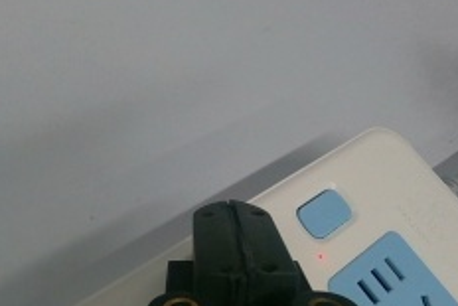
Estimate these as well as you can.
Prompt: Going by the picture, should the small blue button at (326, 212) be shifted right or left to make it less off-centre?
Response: left

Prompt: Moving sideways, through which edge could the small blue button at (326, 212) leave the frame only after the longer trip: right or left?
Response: left

